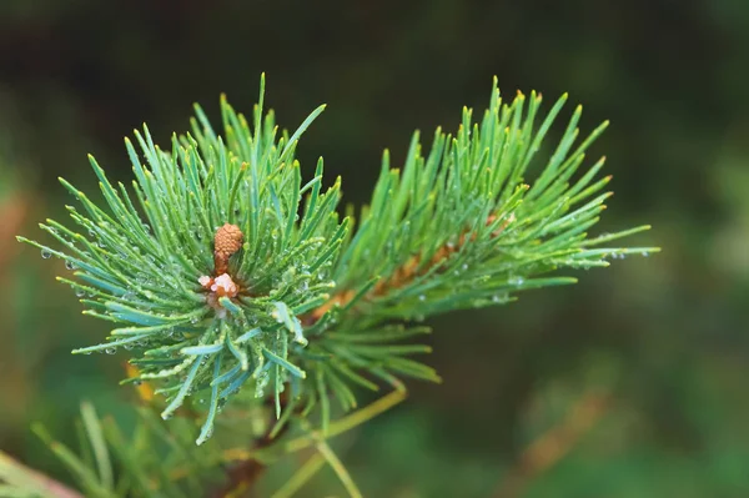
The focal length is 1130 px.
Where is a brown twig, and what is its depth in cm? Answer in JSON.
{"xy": [403, 271], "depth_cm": 32.3}
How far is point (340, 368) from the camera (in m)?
0.32
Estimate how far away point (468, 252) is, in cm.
30.6
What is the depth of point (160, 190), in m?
0.27
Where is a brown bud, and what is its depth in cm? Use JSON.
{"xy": [226, 246], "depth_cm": 26.6}
